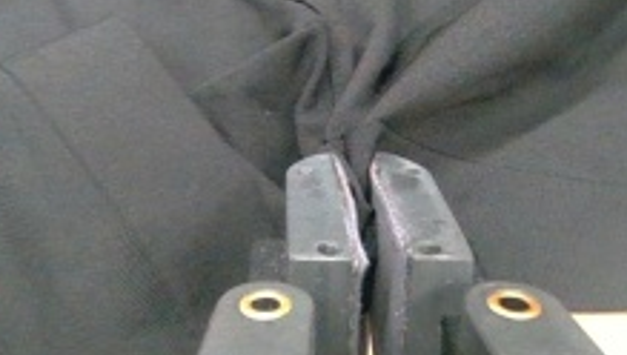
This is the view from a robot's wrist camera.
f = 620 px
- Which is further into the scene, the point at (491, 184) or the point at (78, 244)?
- I think the point at (491, 184).
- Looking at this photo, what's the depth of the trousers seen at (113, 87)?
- 12.8 centimeters.
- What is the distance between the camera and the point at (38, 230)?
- That's 10.4 centimeters.
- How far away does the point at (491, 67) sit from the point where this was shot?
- Its depth is about 15.0 centimeters.
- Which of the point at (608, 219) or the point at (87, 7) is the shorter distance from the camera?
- The point at (608, 219) is nearer.
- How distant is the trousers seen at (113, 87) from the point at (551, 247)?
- approx 9.5 centimeters
